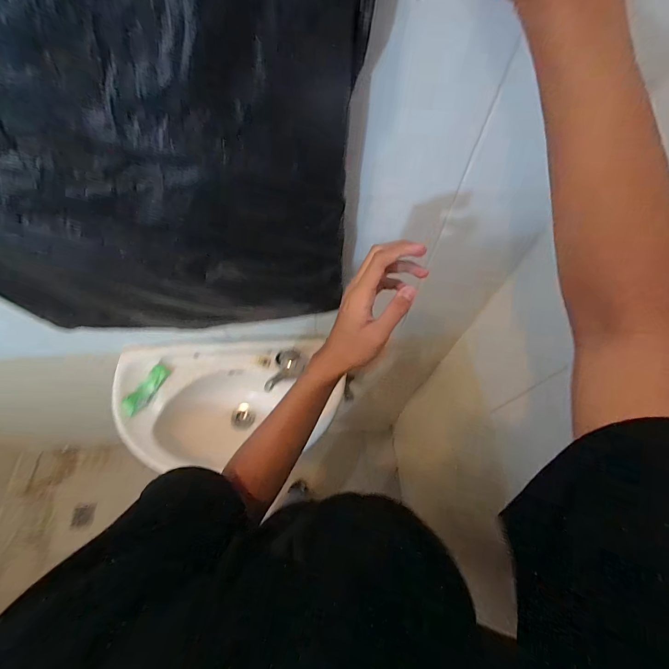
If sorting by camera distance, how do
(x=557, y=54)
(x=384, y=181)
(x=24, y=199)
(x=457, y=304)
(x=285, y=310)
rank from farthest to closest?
(x=457, y=304) → (x=285, y=310) → (x=384, y=181) → (x=24, y=199) → (x=557, y=54)

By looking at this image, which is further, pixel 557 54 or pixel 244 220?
pixel 244 220

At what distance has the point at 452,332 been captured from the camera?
0.833 meters

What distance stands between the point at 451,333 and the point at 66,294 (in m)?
0.790

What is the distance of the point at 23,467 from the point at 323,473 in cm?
145.2

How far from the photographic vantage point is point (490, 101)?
13.16 inches

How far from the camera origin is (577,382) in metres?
0.263

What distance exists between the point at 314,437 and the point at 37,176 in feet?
1.904

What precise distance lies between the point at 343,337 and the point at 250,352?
50.7 centimetres

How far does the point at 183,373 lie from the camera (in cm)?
75.6

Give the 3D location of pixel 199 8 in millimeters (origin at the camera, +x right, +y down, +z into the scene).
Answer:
(-116, -281, 276)

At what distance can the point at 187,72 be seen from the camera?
11.43 inches

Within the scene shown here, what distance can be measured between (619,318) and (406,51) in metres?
0.292

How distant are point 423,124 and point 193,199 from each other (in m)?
0.267

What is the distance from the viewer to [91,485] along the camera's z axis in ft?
5.353

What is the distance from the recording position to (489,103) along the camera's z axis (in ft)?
1.103

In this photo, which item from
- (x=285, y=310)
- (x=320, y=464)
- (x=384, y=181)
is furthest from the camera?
(x=320, y=464)

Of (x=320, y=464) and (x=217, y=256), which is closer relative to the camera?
(x=217, y=256)

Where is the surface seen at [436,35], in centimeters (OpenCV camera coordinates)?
(9.1, -26.8, 28.7)

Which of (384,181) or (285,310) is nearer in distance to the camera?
(384,181)

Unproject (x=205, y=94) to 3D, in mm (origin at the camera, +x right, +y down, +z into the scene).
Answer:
(-124, -230, 306)

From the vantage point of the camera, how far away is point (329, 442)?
63.24 inches

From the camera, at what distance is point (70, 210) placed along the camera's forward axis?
31.4 centimetres
